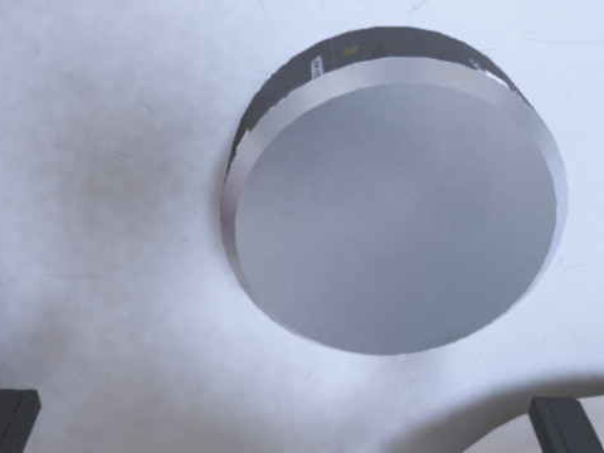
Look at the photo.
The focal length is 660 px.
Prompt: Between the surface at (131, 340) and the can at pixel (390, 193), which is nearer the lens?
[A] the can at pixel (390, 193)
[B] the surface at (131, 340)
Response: A

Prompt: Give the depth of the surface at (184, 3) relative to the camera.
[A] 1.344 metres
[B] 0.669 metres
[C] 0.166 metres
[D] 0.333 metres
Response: C

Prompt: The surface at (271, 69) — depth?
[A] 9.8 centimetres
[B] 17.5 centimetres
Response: B

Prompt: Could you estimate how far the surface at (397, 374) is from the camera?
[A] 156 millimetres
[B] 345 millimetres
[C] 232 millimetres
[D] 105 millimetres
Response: C

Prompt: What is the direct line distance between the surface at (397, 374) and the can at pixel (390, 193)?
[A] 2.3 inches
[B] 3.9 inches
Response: B

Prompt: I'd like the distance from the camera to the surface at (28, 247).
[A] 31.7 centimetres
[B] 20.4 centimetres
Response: B

